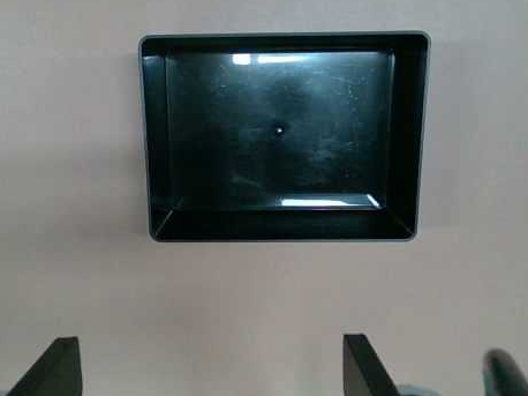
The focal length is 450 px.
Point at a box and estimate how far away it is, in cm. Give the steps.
Location: (153, 131)
Opposite edges: (144, 140), (422, 136)
Size in the image = sqrt((422 - 144)**2 + (140 - 136)**2) = 278 px
True size ~ 33.0 cm
Distance from the camera = focal length * true size / size in the image = 450 * 33.0 / 278 = 53.4 cm
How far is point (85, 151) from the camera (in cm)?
62.9
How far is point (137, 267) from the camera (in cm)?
66.5
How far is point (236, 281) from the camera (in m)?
0.664
